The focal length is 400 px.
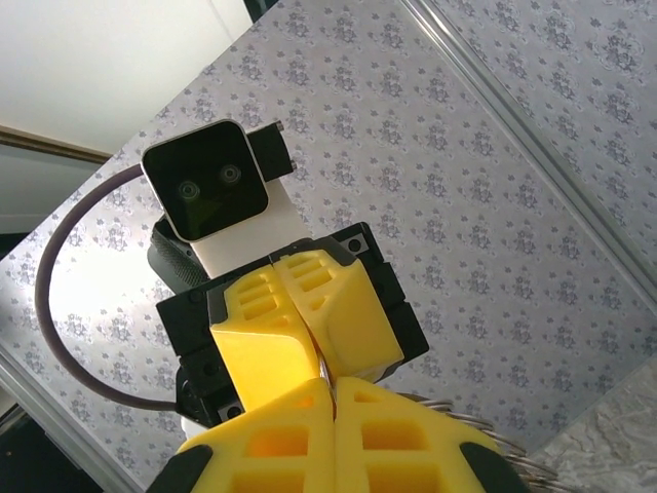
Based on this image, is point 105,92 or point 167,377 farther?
point 105,92

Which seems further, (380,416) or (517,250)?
(517,250)

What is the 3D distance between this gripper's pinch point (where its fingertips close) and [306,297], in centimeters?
3.3

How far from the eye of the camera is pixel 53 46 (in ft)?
6.00

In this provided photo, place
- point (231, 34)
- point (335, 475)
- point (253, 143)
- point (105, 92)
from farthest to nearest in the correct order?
1. point (231, 34)
2. point (105, 92)
3. point (253, 143)
4. point (335, 475)

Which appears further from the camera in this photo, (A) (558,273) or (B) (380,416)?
(A) (558,273)

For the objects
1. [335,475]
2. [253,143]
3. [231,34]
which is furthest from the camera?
[231,34]

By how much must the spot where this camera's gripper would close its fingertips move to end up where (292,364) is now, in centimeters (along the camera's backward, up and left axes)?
(-1.0, 0.5, 1.1)

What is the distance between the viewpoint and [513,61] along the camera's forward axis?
25.01 inches

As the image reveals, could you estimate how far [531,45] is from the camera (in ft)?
1.90

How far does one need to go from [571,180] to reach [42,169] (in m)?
2.82

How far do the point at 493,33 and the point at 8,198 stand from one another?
2.92 m

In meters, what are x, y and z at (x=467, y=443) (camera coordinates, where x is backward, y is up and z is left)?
(-0.063, -0.031, -0.022)

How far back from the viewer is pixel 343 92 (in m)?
0.74

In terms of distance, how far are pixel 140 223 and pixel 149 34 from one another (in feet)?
6.31

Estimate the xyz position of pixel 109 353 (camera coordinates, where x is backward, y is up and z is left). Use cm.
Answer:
(-77.7, -20.9, 43.1)

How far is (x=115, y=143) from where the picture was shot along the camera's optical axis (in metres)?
2.84

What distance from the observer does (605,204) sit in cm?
71.7

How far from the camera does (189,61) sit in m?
2.64

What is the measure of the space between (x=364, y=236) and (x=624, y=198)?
662 mm

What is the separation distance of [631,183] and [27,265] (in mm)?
1072

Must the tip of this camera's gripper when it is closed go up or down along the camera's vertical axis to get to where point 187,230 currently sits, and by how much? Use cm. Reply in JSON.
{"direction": "up", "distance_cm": 4.3}

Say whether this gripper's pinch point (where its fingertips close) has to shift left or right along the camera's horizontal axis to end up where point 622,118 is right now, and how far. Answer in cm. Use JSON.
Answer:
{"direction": "right", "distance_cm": 39.6}

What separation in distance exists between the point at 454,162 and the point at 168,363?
0.67m

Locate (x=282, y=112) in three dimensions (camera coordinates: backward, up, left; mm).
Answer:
(-745, 250, 88)

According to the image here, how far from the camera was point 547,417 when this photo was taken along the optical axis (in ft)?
2.58

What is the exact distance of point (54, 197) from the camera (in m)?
2.82
